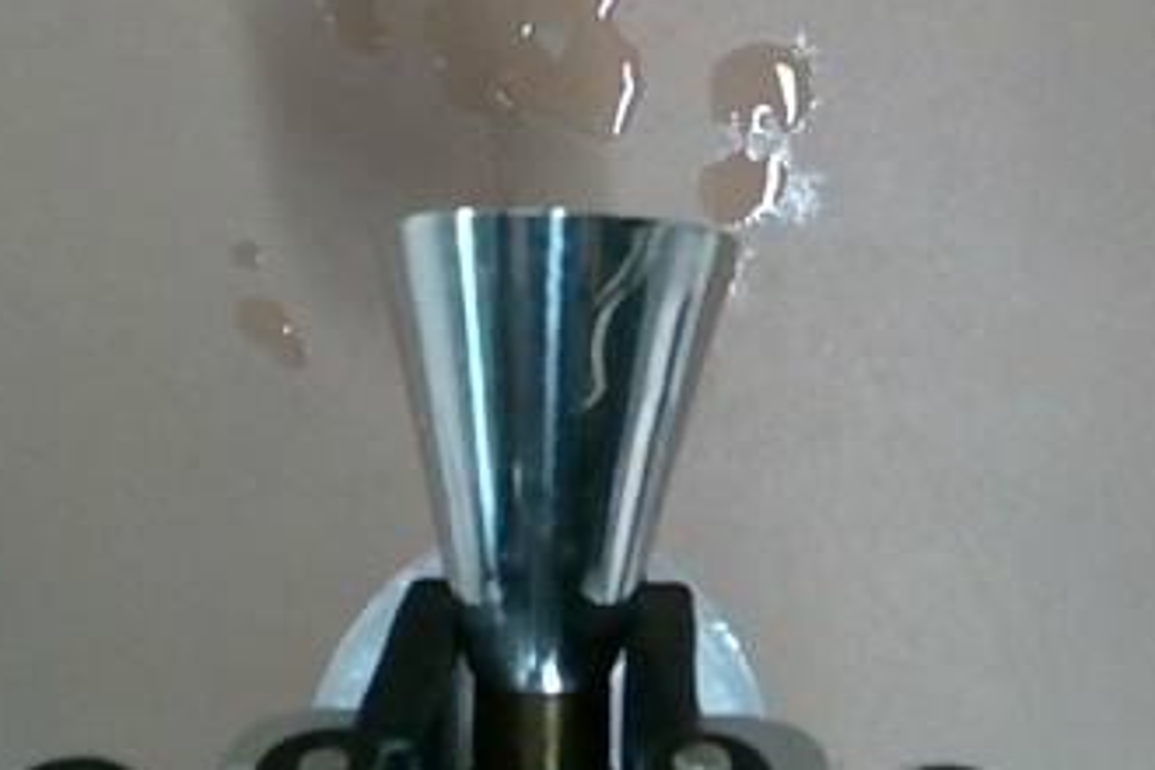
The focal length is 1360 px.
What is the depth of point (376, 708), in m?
0.131
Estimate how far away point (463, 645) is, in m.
0.149
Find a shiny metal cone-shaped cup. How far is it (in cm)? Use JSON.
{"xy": [554, 330], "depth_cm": 14.1}
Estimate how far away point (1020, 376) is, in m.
0.354
